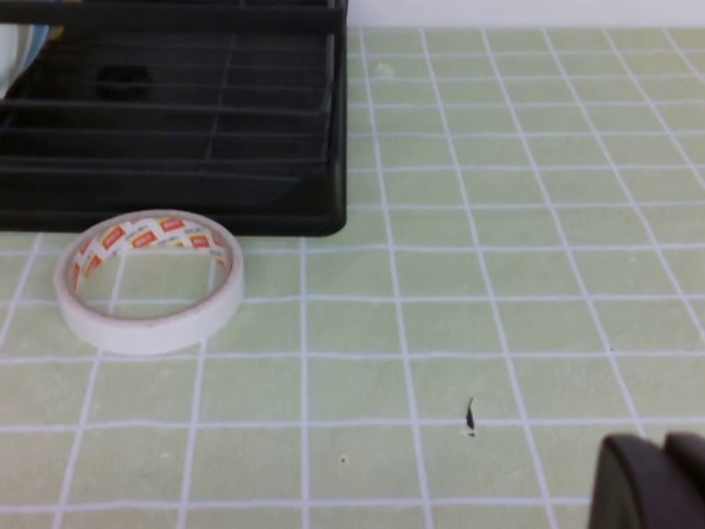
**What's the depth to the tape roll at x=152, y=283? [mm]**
408 mm

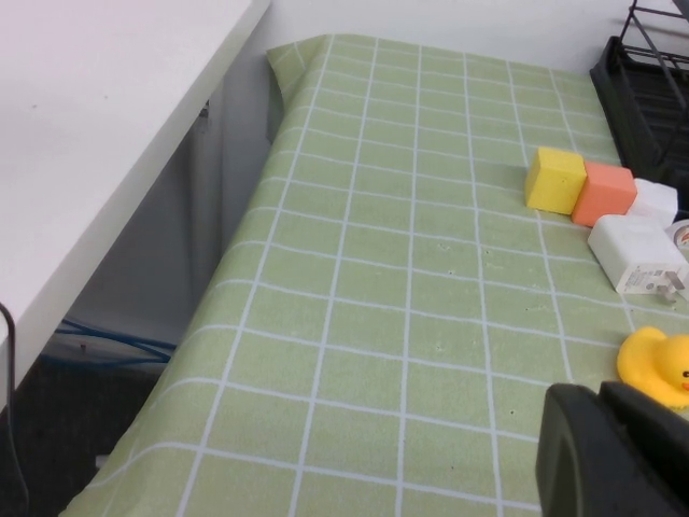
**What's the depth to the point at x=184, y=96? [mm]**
527 mm

